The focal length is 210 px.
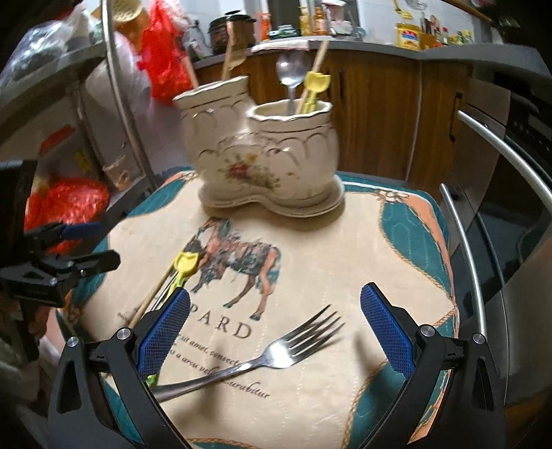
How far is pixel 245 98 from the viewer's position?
0.185 meters

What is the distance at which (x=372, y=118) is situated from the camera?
83.3 centimetres

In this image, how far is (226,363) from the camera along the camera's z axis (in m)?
0.132

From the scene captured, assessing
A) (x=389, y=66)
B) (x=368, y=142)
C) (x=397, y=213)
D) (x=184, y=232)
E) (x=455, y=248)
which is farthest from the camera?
(x=368, y=142)

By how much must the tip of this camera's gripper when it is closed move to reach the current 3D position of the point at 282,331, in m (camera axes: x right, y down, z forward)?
(0.003, 0.042, 0.019)

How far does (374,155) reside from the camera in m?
0.961

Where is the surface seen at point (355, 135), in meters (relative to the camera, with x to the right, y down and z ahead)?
(0.393, -0.460, 0.927)

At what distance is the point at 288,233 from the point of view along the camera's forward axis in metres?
0.223

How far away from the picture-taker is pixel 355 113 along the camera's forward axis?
33.47 inches

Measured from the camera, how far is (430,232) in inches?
7.66

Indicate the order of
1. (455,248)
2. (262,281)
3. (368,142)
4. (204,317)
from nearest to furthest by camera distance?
(204,317)
(262,281)
(455,248)
(368,142)

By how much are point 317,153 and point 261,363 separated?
0.575ft

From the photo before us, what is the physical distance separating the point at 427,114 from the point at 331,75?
1.492ft

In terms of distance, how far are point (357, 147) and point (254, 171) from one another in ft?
3.120

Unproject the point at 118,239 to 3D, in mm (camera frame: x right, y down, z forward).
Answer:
(-233, 16, 250)

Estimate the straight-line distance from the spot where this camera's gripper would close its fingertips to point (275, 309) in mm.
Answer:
45

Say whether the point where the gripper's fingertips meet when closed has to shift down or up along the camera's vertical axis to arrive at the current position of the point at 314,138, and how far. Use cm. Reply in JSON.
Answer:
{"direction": "up", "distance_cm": 11.3}

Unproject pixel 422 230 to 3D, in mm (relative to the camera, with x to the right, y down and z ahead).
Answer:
(163, 3, 197)

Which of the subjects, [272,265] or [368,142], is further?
[368,142]

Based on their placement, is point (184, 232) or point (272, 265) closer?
point (272, 265)

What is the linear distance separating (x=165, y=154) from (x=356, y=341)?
1.135 m

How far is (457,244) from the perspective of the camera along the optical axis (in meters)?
0.379

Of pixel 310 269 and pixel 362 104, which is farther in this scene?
pixel 362 104

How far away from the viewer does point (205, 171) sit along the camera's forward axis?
0.703 feet

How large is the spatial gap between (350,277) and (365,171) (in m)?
1.031

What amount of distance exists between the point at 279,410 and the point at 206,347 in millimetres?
75

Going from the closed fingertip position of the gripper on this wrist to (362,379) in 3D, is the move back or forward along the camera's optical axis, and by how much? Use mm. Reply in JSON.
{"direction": "back", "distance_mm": 20}
